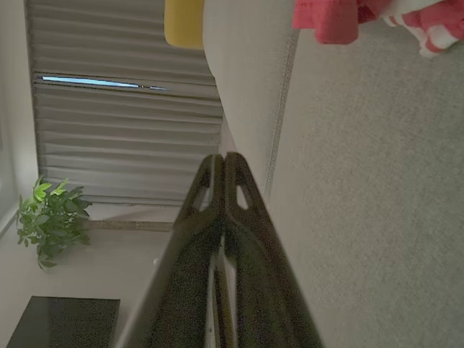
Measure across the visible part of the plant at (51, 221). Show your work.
True size ≈ 79.0 cm
Edges: (50, 267), (53, 184)
Size in the image = √((53 − 50)² + (267 − 184)²) = 83 px
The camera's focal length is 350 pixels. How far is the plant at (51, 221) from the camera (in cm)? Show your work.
Depth = focal length × true size / size in the image = 350 × 79.0 / 83 = 333.1 cm
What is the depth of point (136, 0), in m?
3.477
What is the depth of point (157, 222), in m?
3.627
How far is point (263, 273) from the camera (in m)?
0.064
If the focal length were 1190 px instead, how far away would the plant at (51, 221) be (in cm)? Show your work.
Depth = focal length × true size / size in the image = 1190 × 79.0 / 83 = 1132.7 cm
